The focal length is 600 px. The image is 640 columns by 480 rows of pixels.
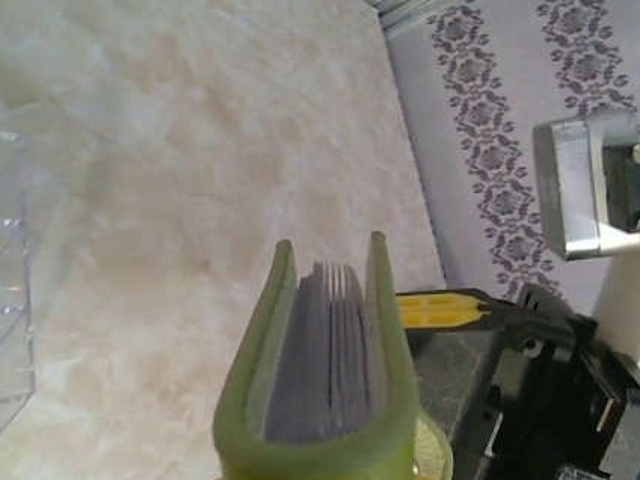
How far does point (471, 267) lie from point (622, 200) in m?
0.61

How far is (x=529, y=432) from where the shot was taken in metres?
0.18

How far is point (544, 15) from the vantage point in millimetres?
727

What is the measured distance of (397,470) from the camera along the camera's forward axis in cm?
4.5

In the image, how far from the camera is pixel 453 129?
2.574 ft

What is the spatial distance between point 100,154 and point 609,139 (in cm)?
27.5

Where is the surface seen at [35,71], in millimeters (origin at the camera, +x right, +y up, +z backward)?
(-153, 90, -326)

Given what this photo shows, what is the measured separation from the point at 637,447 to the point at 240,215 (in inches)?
12.78

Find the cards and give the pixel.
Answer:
(323, 353)

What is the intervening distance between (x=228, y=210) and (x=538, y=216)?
44.0cm

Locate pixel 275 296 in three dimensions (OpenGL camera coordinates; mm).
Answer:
(-6, -8, -79)

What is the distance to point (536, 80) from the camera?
0.73 metres

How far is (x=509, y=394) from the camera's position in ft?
0.58

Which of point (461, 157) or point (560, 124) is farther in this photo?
point (461, 157)

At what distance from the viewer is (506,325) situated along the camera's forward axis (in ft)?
0.56

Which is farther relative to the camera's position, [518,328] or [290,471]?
[518,328]

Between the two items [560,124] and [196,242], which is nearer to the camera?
[560,124]

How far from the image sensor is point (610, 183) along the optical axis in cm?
16.2
